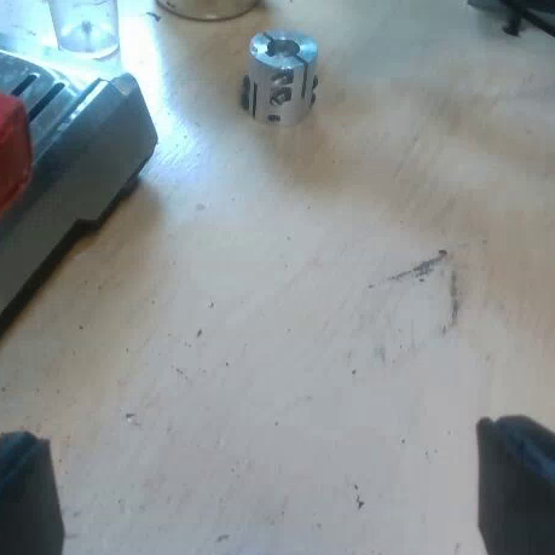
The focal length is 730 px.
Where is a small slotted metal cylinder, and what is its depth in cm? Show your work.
Position in the image: (279, 84)
Opposite edges: (274, 124), (287, 32)
Size in pixels = √((287 − 274)² + (124 − 32)²) = 93 px
True size ≈ 5.3 cm
Distance = focal length × true size / size in pixels = 730 × 5.3 / 93 = 41.6 cm
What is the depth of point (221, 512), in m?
0.286
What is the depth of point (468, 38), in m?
0.513
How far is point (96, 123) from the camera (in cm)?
34.9
